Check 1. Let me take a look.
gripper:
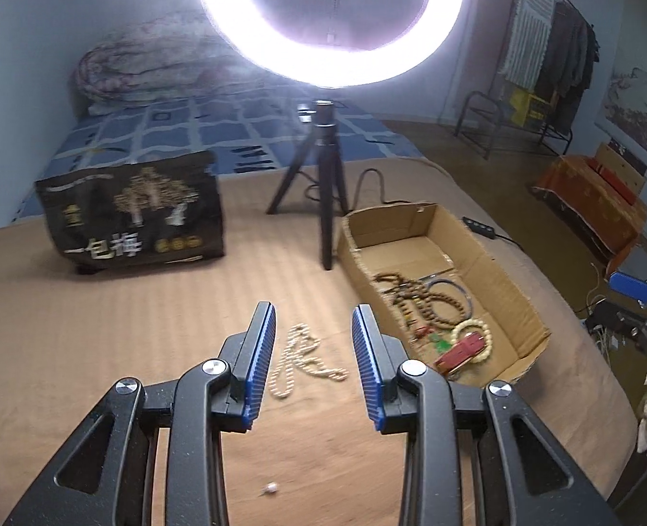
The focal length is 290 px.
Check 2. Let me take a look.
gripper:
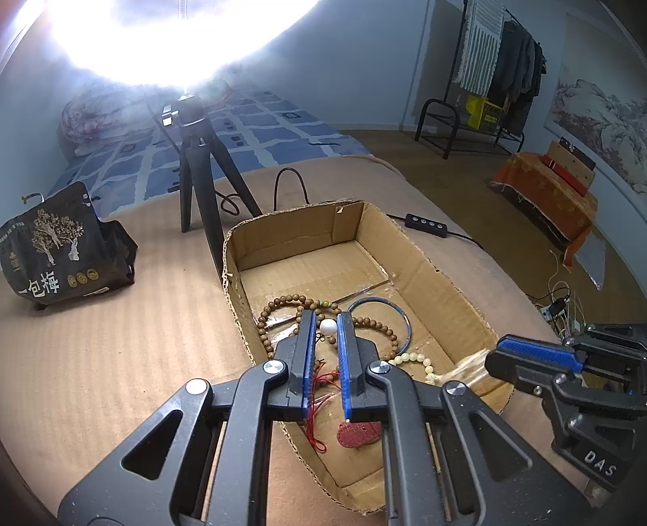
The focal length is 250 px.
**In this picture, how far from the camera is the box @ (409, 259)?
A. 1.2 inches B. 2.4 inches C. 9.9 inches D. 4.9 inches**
C

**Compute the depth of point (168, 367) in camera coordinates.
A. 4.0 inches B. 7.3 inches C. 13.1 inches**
B

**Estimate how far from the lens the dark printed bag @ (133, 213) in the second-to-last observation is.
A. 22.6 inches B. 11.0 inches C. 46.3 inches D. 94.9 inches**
B

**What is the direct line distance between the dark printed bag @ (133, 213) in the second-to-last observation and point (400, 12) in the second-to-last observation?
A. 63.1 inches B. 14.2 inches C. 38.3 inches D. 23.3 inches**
B

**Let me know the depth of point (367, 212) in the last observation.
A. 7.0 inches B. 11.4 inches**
B

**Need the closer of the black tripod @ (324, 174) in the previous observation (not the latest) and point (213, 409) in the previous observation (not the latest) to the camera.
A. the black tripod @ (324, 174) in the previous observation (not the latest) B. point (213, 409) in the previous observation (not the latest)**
B

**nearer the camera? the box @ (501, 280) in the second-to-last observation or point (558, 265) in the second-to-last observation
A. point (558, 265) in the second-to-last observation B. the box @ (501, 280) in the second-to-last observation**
B

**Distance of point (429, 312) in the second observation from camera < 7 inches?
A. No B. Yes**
A

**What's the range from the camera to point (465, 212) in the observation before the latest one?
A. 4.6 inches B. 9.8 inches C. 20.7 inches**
C

